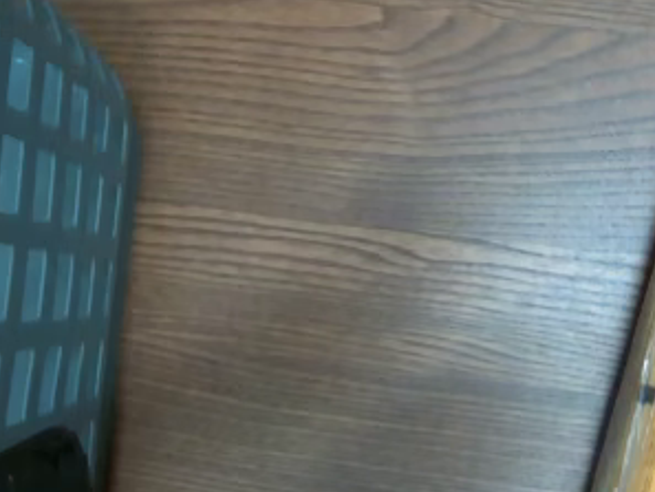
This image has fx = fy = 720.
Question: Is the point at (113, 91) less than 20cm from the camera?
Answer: No.

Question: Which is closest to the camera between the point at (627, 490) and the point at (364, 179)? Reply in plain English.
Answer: I'd say the point at (627, 490).

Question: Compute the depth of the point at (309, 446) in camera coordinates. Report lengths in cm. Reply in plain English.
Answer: Estimated at 37.1cm.

